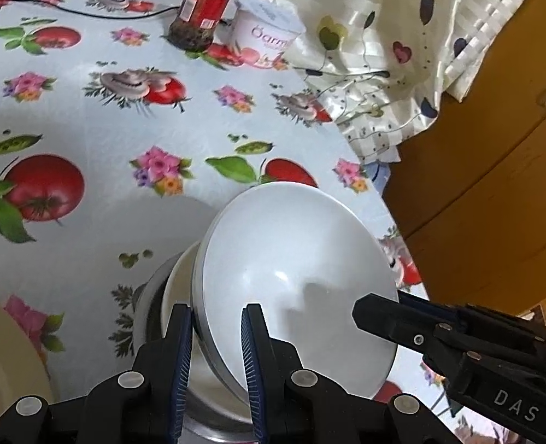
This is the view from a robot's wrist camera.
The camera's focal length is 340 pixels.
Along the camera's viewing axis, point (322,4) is 57 centimetres out.
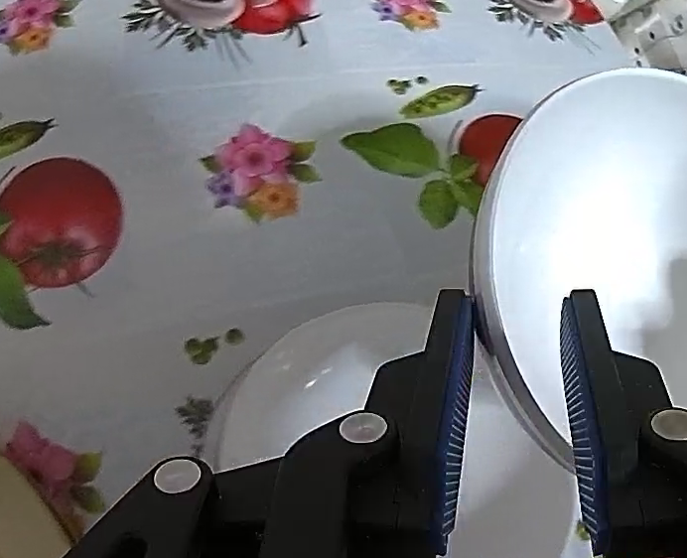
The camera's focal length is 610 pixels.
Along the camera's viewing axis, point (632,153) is 16 centimetres out.
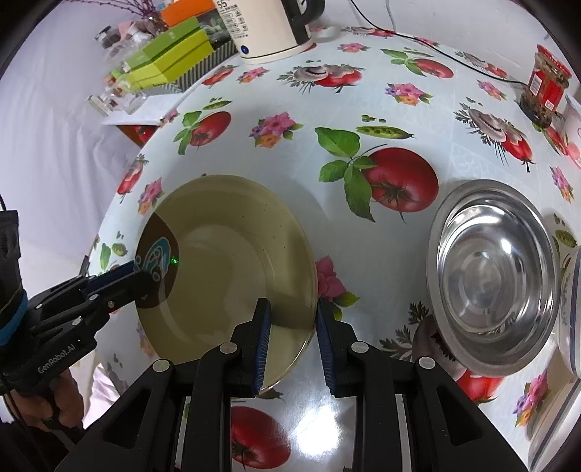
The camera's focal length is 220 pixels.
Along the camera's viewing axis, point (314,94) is 23 centimetres out.
